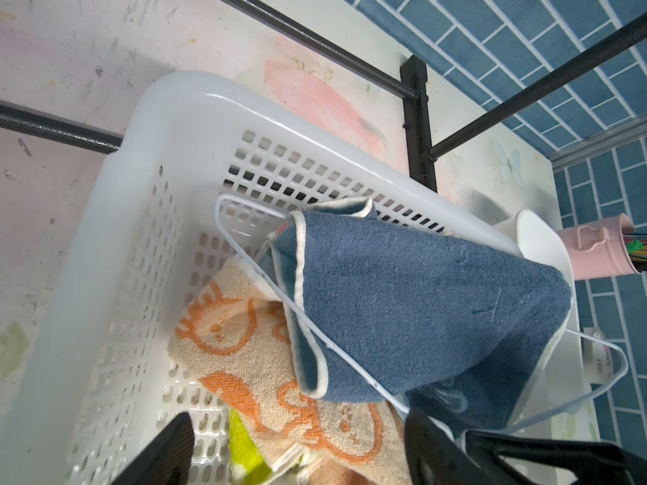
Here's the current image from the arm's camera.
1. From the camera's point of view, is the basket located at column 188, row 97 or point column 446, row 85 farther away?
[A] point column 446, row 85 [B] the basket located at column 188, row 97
A
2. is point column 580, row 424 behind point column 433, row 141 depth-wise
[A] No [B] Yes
B
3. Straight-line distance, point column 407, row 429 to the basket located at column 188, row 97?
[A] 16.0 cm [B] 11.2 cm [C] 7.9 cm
A
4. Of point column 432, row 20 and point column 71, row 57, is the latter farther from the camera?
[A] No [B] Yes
A
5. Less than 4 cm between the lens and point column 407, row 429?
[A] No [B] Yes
A
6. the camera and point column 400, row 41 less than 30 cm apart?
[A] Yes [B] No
B
